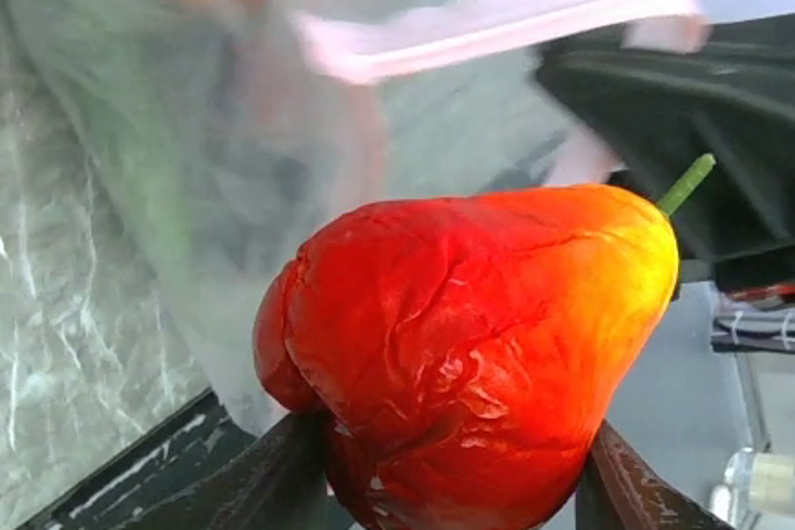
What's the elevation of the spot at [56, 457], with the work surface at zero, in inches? Relative to the work surface, the height of the spot at [56, 457] is 0.0 inches.
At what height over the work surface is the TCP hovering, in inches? The tool tip's height over the work surface is 10.6 inches.
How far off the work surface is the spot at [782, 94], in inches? The spot at [782, 94] is 12.1 inches above the work surface.
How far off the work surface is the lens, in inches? The camera is 14.5 inches above the work surface.
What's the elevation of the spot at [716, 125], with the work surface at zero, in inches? Measured up from the work surface, the spot at [716, 125] is at 11.4 inches.
